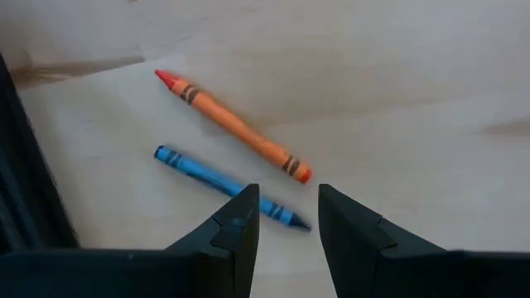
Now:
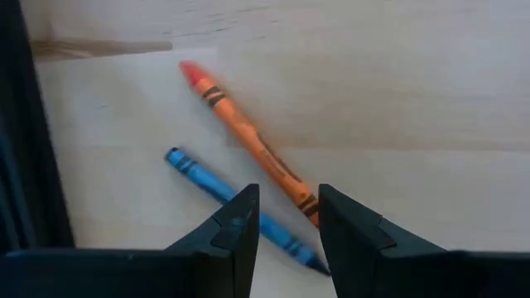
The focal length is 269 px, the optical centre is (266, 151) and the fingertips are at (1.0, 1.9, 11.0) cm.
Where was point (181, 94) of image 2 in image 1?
[160, 98]
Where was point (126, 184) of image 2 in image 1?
[121, 186]
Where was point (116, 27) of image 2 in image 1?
[89, 48]
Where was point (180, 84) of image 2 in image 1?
[157, 90]
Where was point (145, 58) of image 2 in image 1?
[121, 71]
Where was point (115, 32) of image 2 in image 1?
[88, 53]
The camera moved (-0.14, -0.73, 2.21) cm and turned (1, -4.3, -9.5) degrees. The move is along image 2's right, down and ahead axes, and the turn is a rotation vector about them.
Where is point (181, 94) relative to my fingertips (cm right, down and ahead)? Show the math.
In image 1: (160, 98)
Lens distortion: small
Without the rotation = (160, 98) rotated by (-1, 4.3, 9.5) degrees = (192, 89)
Parallax in x = 192 - 181 = 11 px
Pixels from centre = 192 - 266 = -74 px
Depth = (focal length * move right - pixels from centre * move ahead) / parallax = (269 * (-0.14) - (-74) * 2.21) / 11 = (-37.66 - (-163.54)) / 11 = 125.88 / 11 = 11.4 cm
Right of the camera = (x - centre x) * depth / focal length = (181 - 266) * 11.4 / 269 = -3.6 cm
Down from the camera = (y - centre y) * depth / focal length = (94 - 151) * 11.4 / 269 = -2.4 cm
From the fingertips = (right, down, depth) - fingertips = (-3.6, -2.4, 11.4) - (1.0, 1.9, 11.0) = (-4.6, -4.3, 0.4) cm
Between the fingers? no
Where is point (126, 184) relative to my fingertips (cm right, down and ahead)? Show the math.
In image 1: (121, 186)
Lens distortion: small
Without the rotation = (121, 186) rotated by (-1, 4.3, 9.5) degrees = (142, 167)
Parallax in y = 167 - 184 = -17 px
Pixels from centre = 167 - 151 = 16 px
Depth = (focal length * move down - pixels from centre * move ahead) / parallax = (269 * (-0.73) - 16 * 2.21) / (-17) = (-196.37 - 35.36) / (-17) = -231.73 / (-17) = 13.6 cm
Right of the camera = (x - centre x) * depth / focal length = (126 - 266) * 13.6 / 269 = -7.1 cm
Down from the camera = (y - centre y) * depth / focal length = (184 - 151) * 13.6 / 269 = 1.7 cm
From the fingertips = (right, down, depth) - fingertips = (-7.1, 1.7, 13.6) - (1.0, 1.9, 11.0) = (-8.1, -0.2, 2.6) cm
Between the fingers? no
